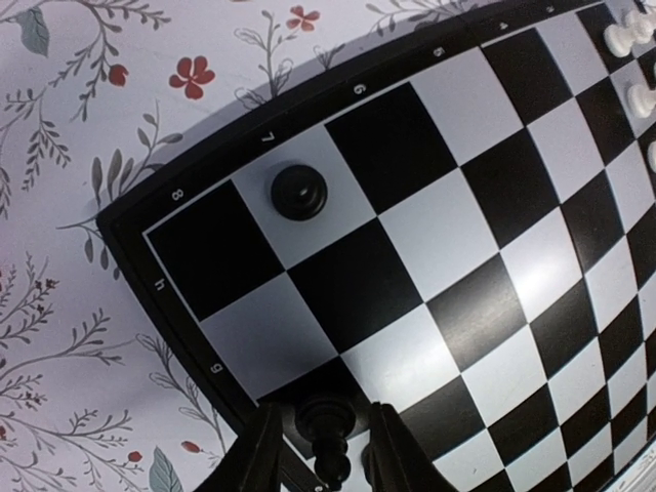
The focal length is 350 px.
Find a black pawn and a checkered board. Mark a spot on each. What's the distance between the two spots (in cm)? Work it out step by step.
Black pawn: at (299, 190), depth ≈ 9.7 cm
Checkered board: at (467, 286), depth ≈ 10.7 cm
Difference across the image ≈ 6.1 cm
Depth difference = 10.7 - 9.7 = 1.0 cm
Total distance = √(difference across the image² + depth difference²) = √(6.1² + 1.0²) = 6.2 cm
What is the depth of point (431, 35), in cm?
10.0
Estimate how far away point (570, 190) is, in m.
0.108
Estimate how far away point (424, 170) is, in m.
0.103
